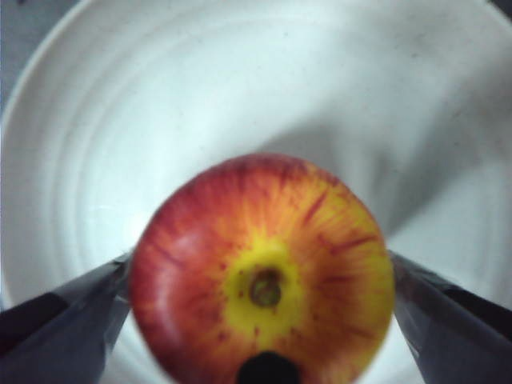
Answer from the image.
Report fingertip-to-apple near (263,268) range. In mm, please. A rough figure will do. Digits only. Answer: 54
